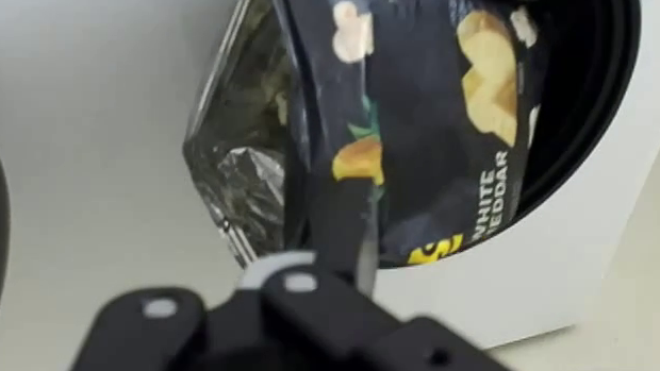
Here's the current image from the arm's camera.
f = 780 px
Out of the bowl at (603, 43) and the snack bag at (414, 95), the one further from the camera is the bowl.
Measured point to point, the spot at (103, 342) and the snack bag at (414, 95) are 0.16 metres apart.
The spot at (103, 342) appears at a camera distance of 0.11 metres.
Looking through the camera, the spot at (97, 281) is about 0.40 metres away.
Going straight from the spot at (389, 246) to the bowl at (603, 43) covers 0.16 metres.
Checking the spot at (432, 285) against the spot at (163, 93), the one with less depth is the spot at (163, 93).
